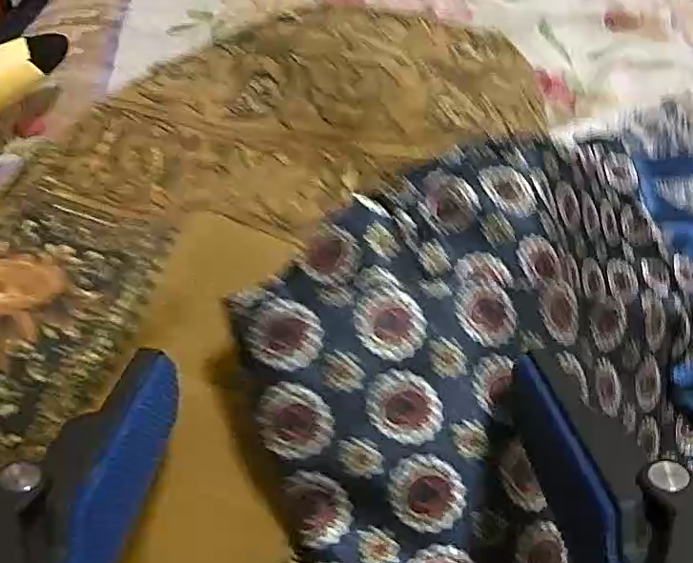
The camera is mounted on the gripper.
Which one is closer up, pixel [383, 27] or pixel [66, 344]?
pixel [66, 344]

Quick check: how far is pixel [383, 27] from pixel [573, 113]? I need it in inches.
23.0

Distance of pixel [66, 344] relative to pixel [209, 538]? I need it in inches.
2.3

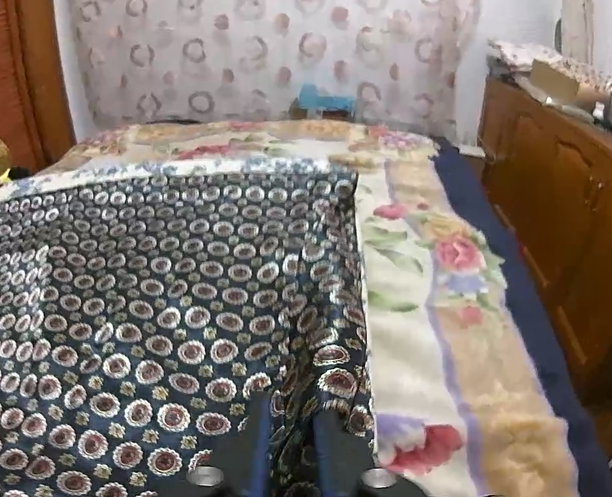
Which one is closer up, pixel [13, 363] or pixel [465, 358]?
pixel [13, 363]

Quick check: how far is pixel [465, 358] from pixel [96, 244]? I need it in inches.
20.0

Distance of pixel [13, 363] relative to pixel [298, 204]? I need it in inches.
9.3

